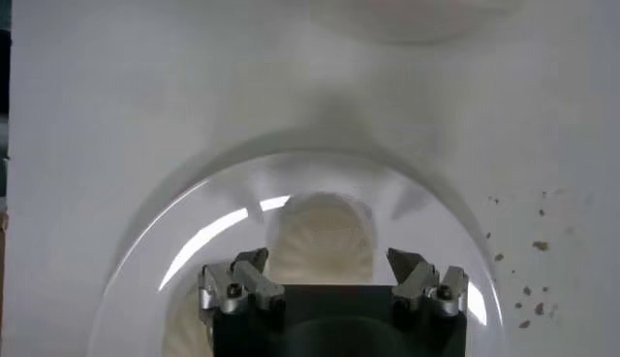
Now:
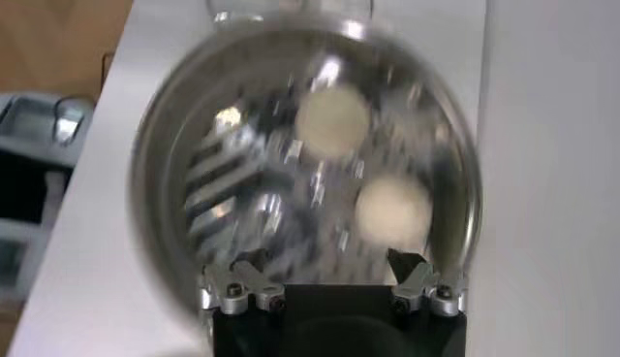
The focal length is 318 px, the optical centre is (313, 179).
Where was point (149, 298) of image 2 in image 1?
[182, 100]
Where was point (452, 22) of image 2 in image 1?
out of view
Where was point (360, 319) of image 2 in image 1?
on the gripper
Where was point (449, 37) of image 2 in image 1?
out of view
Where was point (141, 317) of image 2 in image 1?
[177, 130]
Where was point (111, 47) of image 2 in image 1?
out of view
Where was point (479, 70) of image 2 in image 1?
out of view
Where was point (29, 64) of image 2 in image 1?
out of view
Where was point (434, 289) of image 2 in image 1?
on the gripper
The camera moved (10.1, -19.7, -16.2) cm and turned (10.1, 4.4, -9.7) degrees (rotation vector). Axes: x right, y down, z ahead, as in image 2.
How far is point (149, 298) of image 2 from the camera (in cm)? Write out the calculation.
Same point in image 1: (182, 100)
Lens distortion: small
With the camera's turn undone = (182, 100) rotated by (-10.1, -4.4, 9.7) degrees = (168, 133)
Shift in y = 133 − 298 = -165 px
Pixels from centre = 133 − 179 = -46 px
Depth = (focal length × move down − pixels from centre × move ahead) / shift = (318 × (-19.7) − (-46) × (-16.2)) / (-165) = (-6264.6 − 745.2) / (-165) = -7009.8 / (-165) = 42.5 cm
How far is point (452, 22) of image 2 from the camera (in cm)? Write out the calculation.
Same point in image 1: out of view, so can't triangulate
Depth by eye ≈ 58.3 cm
